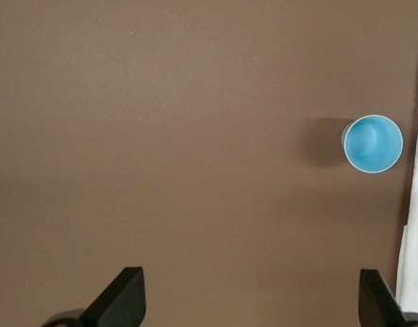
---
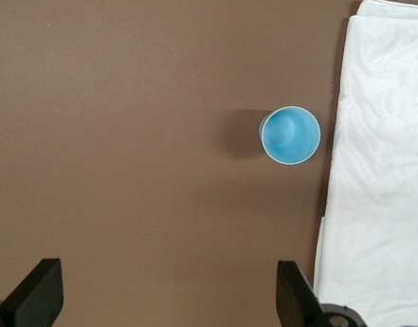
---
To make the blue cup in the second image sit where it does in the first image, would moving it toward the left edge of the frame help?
no
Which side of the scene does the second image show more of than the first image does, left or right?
right
